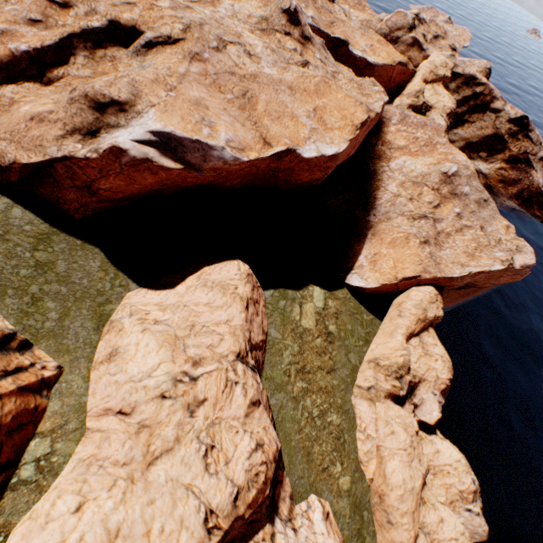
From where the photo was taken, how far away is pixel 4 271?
13.6 meters

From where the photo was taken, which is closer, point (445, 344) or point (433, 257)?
point (433, 257)

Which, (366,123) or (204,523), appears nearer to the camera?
(204,523)

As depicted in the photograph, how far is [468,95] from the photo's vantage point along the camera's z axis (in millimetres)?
52812

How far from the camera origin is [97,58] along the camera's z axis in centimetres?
1881

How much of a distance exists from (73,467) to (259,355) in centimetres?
1044

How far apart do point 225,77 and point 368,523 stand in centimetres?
3392

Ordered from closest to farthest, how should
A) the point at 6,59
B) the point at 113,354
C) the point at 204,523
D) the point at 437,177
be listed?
the point at 204,523 → the point at 113,354 → the point at 6,59 → the point at 437,177

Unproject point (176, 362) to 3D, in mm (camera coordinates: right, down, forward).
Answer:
(-4743, 4533, 13492)

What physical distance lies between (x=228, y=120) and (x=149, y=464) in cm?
2067

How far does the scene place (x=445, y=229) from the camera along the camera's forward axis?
3127 centimetres

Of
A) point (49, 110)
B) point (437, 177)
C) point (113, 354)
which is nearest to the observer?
point (113, 354)

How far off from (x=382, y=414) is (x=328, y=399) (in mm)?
4378

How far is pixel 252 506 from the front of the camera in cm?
1198

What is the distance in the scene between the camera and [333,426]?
19.6 meters

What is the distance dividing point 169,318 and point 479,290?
1574 inches

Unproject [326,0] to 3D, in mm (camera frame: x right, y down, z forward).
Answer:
(9158, -45367, 45438)

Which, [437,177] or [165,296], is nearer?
[165,296]

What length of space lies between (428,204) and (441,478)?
2733 cm

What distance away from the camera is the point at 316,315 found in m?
23.6

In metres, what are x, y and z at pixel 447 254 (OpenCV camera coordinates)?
(18.50, -1.83, 28.53)

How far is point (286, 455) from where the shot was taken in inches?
654

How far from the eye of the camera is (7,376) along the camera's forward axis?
1097 centimetres
